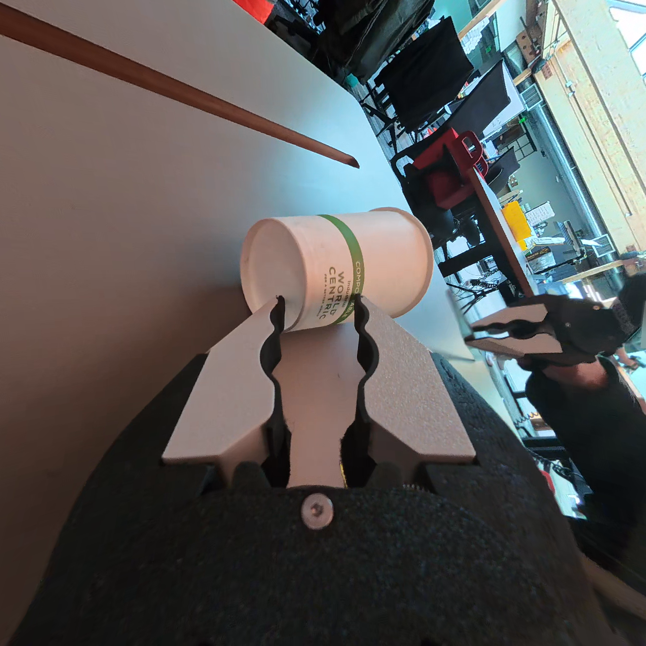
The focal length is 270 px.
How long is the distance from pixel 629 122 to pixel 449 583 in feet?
24.419

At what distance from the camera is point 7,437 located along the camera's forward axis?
3.42 inches

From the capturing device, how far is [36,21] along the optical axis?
0.454ft

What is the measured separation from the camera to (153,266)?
13.8 centimetres

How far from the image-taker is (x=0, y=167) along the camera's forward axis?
0.108 m

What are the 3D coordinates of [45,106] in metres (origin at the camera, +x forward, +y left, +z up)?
(0.127, 0.131, 0.102)

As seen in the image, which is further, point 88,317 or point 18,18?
point 18,18

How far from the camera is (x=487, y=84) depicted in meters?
1.403

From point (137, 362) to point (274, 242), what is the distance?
8.4cm

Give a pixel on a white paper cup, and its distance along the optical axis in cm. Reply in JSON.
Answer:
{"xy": [335, 265], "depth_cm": 13.5}

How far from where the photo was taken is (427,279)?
18.5cm

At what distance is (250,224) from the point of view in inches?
7.81

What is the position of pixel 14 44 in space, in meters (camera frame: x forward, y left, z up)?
(0.127, 0.144, 0.130)

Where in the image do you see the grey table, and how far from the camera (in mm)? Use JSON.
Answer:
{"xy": [122, 244], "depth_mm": 131}

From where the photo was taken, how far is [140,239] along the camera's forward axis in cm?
13.9

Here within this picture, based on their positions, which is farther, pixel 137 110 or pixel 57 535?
pixel 137 110

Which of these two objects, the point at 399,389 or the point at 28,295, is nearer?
the point at 399,389

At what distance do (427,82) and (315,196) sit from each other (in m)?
3.062

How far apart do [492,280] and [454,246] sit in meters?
0.654
